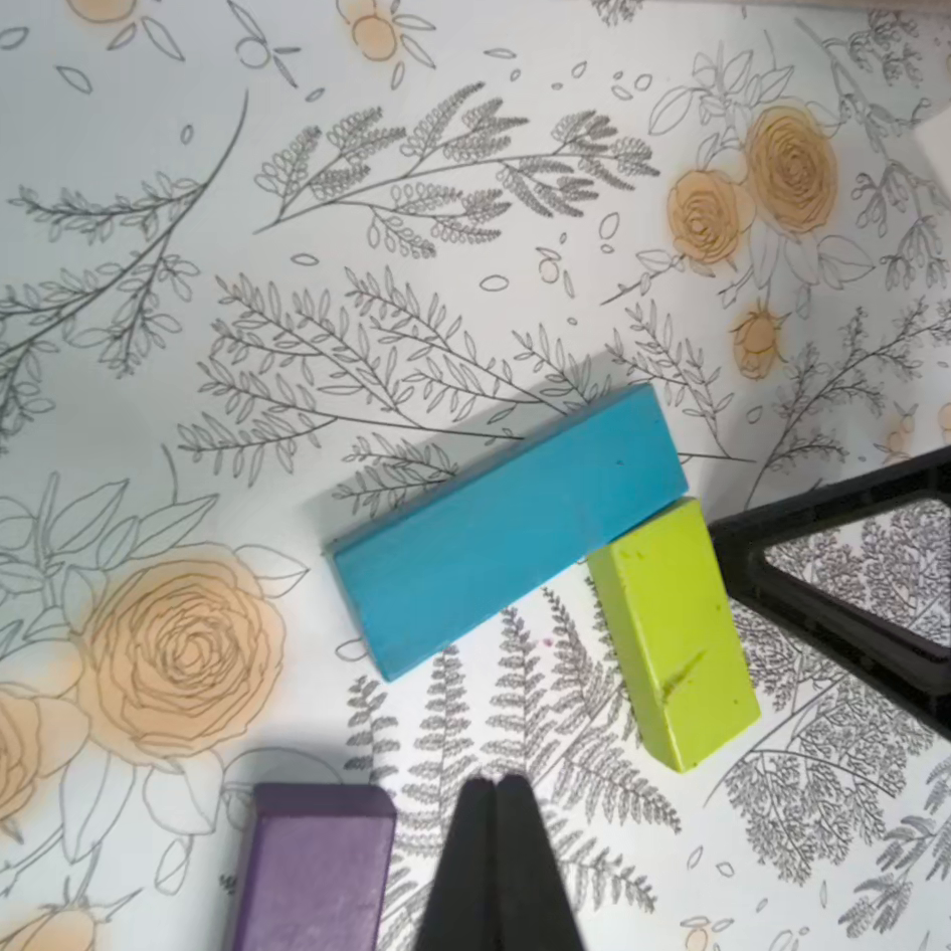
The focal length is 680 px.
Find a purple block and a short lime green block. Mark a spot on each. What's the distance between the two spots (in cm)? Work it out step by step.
Purple block: pixel (324, 827), depth ~ 13.7 cm
Short lime green block: pixel (658, 581), depth ~ 17.1 cm
Difference across the image ~ 8.6 cm
Depth difference = 17.1 - 13.7 = 3.4 cm
Distance = sqrt(difference across the image**2 + depth difference**2) = sqrt(8.6**2 + 3.4**2) = 9.2 cm
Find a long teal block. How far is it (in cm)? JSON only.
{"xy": [430, 568], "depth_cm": 14.9}
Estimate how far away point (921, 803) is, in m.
0.229
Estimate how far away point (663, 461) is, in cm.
17.4
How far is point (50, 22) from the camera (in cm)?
13.6
